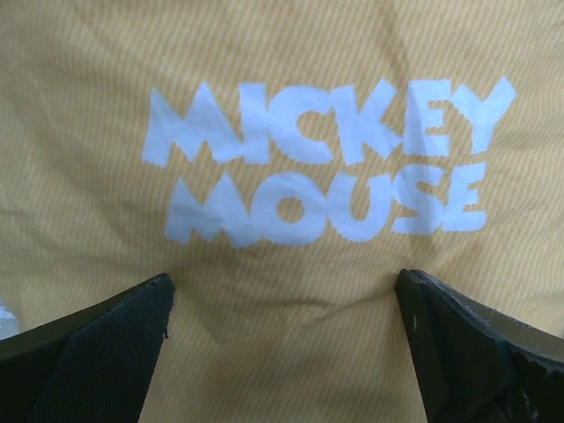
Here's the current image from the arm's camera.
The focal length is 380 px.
At what distance from the camera does the spot at (435,263) appear? [centimetres] ~14.6 cm
How far does the camera sit from the spot at (414,119)? [centimetres] ~14.4 cm
Estimate the camera's range to the spot at (69,34). [centimetres] ~14.0 cm
